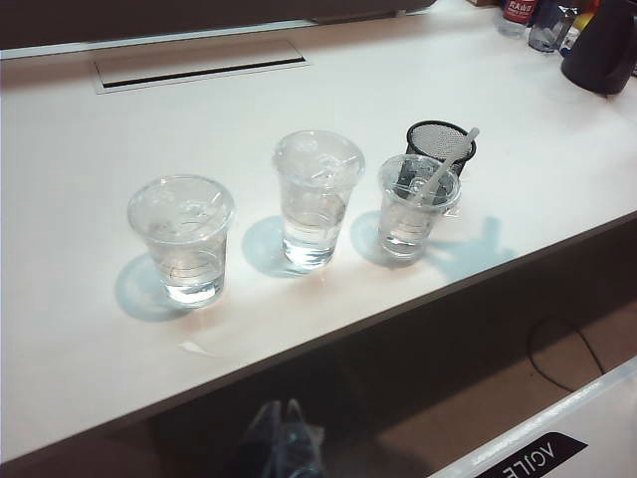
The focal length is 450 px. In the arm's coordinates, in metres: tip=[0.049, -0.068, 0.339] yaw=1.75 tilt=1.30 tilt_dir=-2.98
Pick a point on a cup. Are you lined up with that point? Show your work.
Cup: at (180, 214)
Spot straight below the gripper: below the image
Offset right in the image: about -0.118 m
Offset up in the image: about 0.279 m
Image right, in the arm's axes = (cos(yaw), sin(yaw)) = (cos(1.75), sin(1.75)) = (-0.178, 0.984)
Image up, in the arm's axes = (-sin(yaw), cos(yaw)) = (-0.984, -0.178)
Move = offset right * image right + offset up * image up = -0.118 * (-0.178, 0.984) + 0.279 * (-0.984, -0.178) = (-0.254, -0.166) m
New position = tip + move = (0.049, -0.068) + (-0.254, -0.166) = (-0.205, -0.234) m
Length of the move = sqrt((-0.254)^2 + (-0.166)^2) = 0.303 m
Lined up (within 0.02 m)? 0.303 >= 0.02, so no
